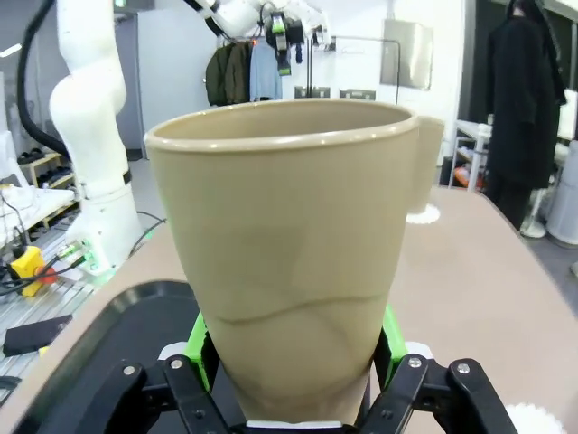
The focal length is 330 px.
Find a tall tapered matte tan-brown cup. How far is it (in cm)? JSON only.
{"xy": [284, 194], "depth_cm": 6.2}
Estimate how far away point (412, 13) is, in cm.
306.6
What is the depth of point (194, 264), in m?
0.079
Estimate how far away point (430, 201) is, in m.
0.581
